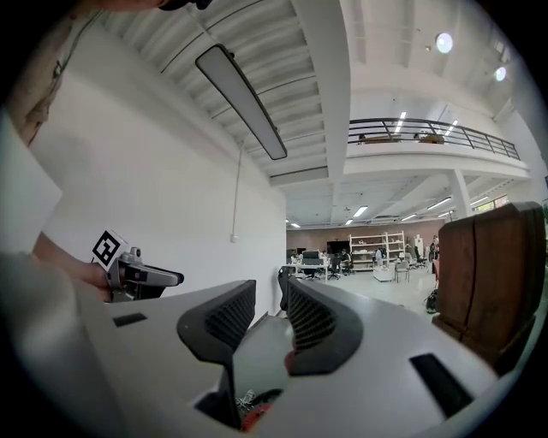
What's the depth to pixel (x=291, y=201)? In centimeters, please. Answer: It's roughly 402.6cm from the lens.
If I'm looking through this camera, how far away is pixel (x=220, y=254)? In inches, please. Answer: Roughly 48.5in from the viewpoint.
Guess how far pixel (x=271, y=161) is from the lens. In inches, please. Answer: 82.7in or so.
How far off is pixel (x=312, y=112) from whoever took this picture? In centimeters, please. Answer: 117.1cm from the camera.
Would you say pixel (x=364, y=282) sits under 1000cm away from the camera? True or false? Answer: True
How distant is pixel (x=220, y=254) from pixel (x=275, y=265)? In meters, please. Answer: Approximately 1.514m.
